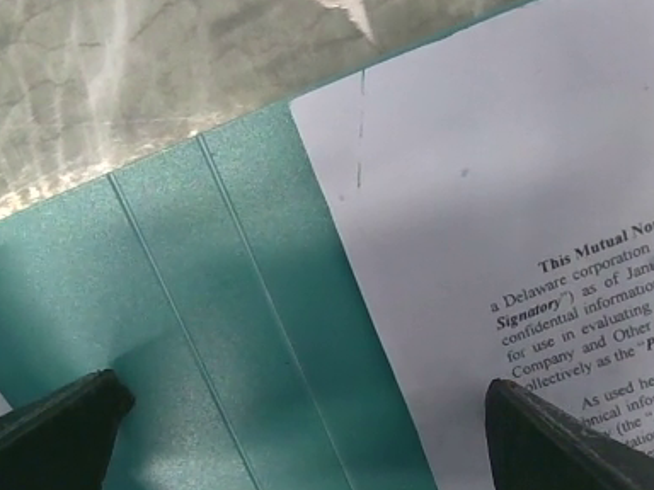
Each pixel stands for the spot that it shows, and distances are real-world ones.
The distance of the point at (465, 381) from the point at (586, 121) is about 6.1 cm.
The distance from the camera to the point at (390, 218) is 14.3 cm.
The range from the camera to the point at (331, 417) is 15.0 cm.
Weighing the point at (465, 381) against the point at (19, 438) for camera distance, the nearer is the point at (19, 438).
